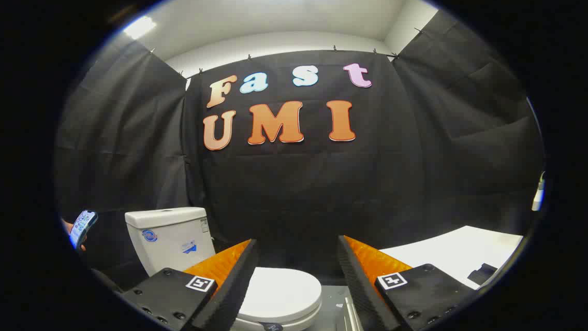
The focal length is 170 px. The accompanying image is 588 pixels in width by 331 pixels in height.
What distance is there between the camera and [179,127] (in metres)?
1.344

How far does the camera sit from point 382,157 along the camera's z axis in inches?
39.04

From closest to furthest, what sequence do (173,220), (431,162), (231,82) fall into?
(173,220), (431,162), (231,82)

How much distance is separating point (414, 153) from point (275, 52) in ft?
5.441

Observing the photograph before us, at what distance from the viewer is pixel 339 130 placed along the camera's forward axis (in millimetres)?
1069

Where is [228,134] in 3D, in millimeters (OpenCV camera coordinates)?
(-536, -288, 1272)

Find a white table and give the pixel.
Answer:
(454,254)

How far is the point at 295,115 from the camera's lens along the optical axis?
3.760ft

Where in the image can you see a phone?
(83,228)

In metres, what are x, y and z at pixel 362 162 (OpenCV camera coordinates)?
(0.444, -0.025, 1.020)

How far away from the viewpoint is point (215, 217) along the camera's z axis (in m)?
1.261

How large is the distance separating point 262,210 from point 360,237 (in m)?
0.733

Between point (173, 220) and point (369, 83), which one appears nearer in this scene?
point (173, 220)

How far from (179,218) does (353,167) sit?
39.77 inches

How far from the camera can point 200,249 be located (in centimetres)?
55.8

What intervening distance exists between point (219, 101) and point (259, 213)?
1186 mm

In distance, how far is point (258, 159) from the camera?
1185 millimetres

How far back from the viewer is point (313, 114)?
1.119m

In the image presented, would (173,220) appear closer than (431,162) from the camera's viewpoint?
Yes
